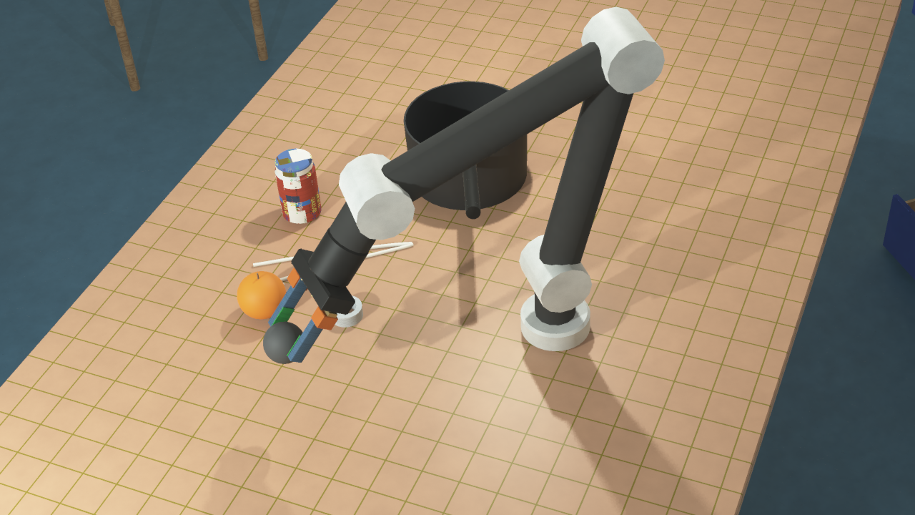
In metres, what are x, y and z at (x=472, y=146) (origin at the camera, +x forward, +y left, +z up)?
(1.709, -0.019, 0.138)

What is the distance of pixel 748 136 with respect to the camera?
91.24 inches

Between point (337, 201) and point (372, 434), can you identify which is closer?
point (372, 434)

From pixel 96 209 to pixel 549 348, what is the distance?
6.330ft

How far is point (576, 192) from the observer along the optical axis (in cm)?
181.3

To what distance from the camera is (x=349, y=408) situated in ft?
6.249

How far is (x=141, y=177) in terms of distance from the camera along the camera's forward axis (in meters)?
3.637

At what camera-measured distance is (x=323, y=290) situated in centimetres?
175.9

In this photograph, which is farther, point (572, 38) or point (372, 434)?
point (572, 38)

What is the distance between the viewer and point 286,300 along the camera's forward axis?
72.25 inches

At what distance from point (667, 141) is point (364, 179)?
0.769 m

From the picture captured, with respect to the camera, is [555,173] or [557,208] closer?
[557,208]

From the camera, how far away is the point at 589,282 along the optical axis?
1901 millimetres

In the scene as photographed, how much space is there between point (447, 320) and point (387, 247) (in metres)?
0.191

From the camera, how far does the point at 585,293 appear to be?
1913 millimetres

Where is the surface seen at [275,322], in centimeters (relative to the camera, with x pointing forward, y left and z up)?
(184.8, 24.5, -8.8)

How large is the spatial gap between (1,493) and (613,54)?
38.81 inches
